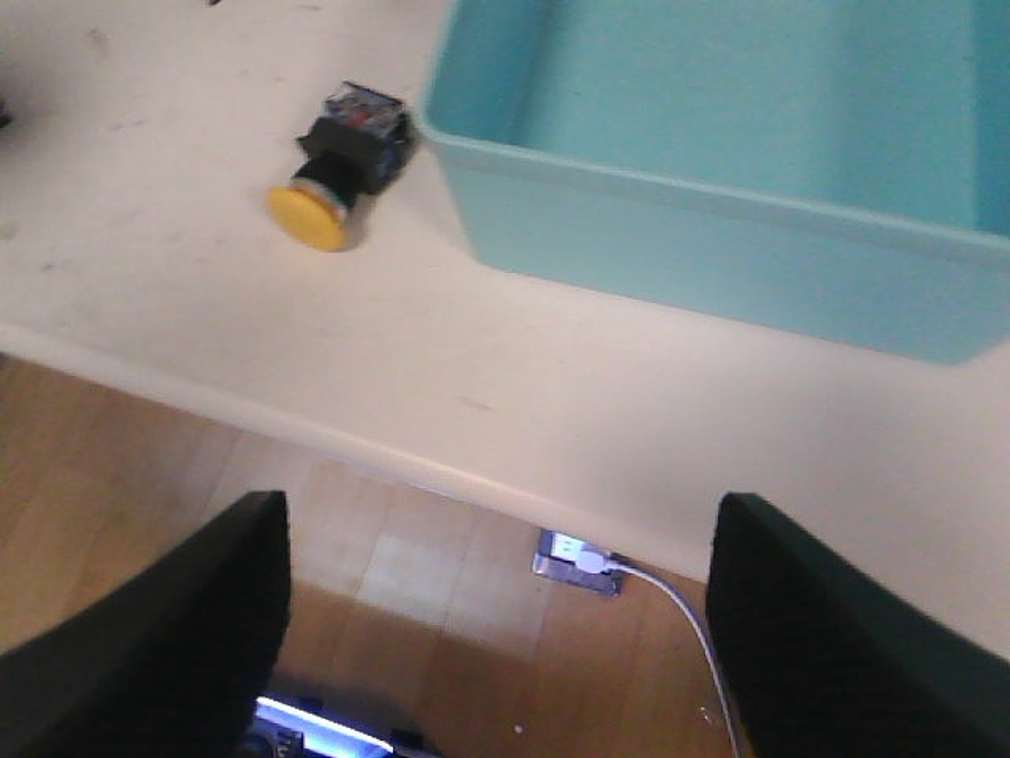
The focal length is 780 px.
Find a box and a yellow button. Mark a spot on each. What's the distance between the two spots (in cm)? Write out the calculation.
Box: pixel (783, 165), depth ≈ 37.0 cm
Yellow button: pixel (306, 217), depth ≈ 34.7 cm
Difference in the image plane ≈ 22.2 cm
Depth difference = 37.0 - 34.7 = 2.3 cm
Total distance = √(difference in the image plane² + depth difference²) = √(22.2² + 2.3²) = 22.3 cm
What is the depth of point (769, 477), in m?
0.320
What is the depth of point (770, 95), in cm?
38.6
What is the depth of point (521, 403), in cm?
33.7
